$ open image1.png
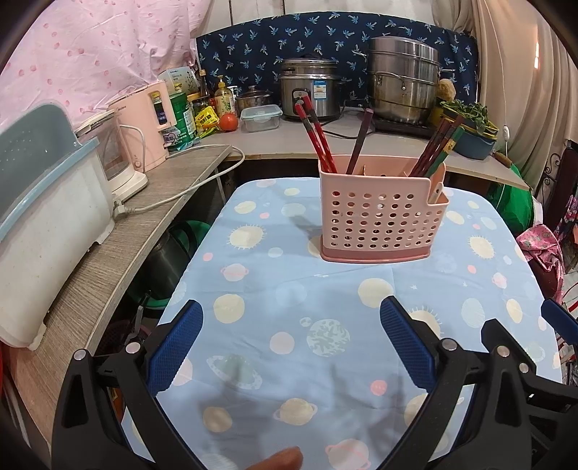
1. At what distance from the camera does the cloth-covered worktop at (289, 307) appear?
Approximately 11.0 inches
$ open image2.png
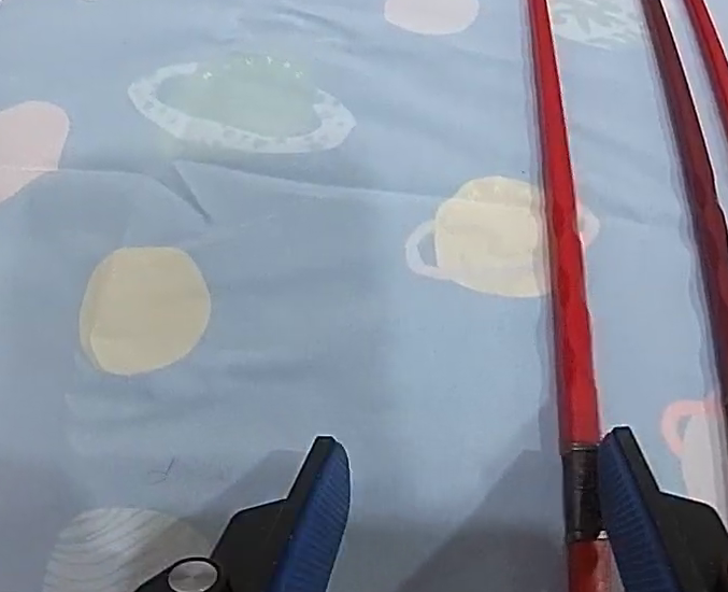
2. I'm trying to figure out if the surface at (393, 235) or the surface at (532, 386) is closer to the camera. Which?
The surface at (532, 386)
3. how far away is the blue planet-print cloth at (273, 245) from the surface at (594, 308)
Approximately 3.0 inches
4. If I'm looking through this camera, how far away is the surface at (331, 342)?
Approximately 5.7 inches
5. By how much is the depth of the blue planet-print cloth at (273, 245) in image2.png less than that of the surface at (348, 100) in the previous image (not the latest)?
31.1 inches
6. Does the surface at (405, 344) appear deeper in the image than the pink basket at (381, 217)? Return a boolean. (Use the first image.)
False
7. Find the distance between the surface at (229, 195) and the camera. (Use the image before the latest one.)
Approximately 29.0 inches
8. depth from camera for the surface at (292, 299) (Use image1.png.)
Approximately 11.4 inches
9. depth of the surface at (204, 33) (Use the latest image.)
Approximately 7.8 inches
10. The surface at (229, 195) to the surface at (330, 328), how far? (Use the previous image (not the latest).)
Approximately 23.7 inches
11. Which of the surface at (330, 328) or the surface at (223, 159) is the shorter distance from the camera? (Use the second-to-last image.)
The surface at (330, 328)
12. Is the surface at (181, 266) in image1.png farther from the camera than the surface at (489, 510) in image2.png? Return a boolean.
True
